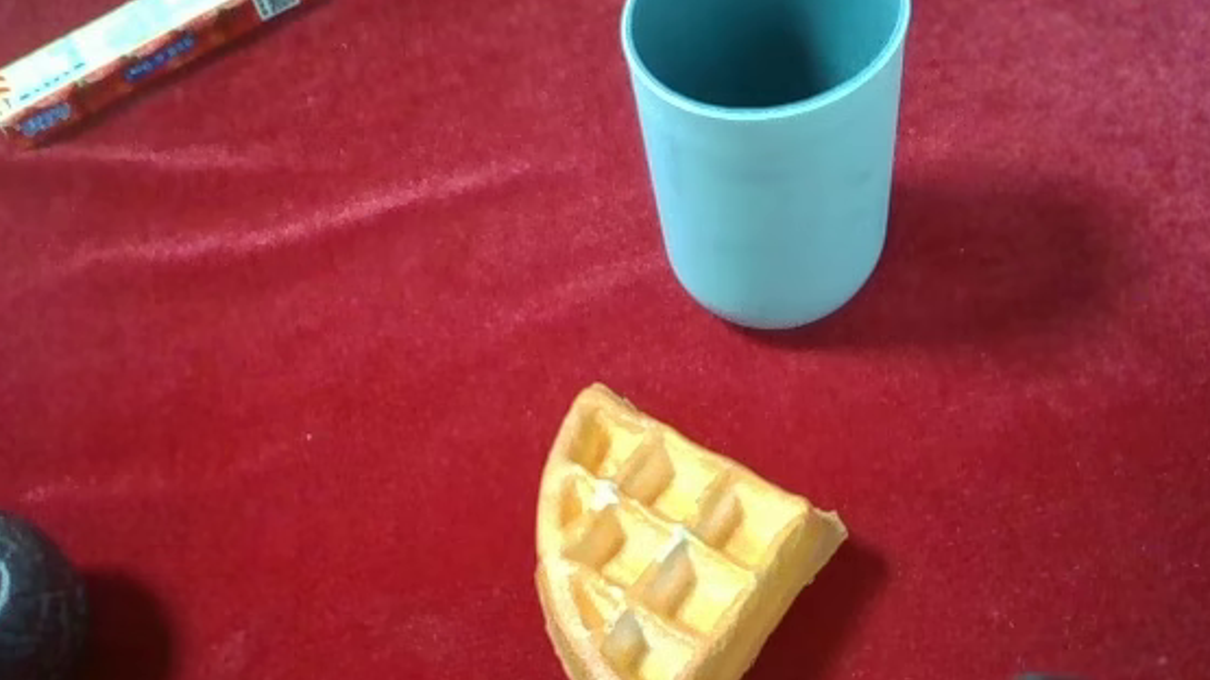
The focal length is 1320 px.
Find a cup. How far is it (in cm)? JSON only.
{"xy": [764, 27], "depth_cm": 38.1}
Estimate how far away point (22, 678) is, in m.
0.364
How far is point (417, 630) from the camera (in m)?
0.384
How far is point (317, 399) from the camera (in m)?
0.429
